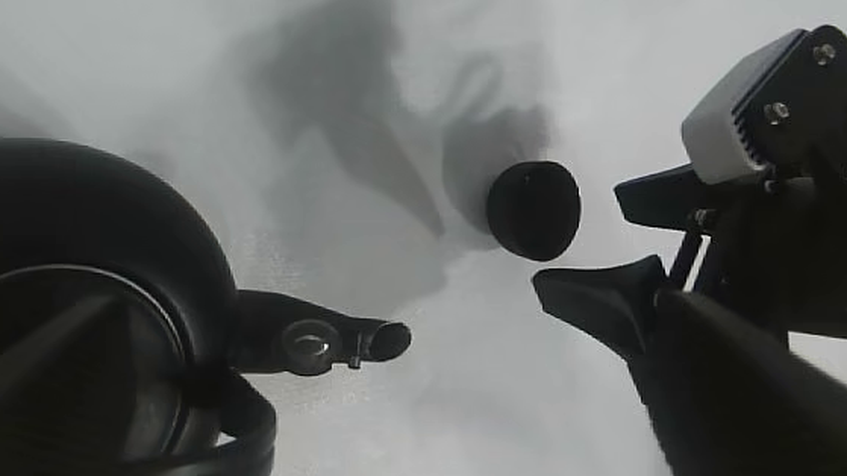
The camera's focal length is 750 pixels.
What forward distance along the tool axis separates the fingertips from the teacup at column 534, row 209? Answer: Approximately 24.1 centimeters
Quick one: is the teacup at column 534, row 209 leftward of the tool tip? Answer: No
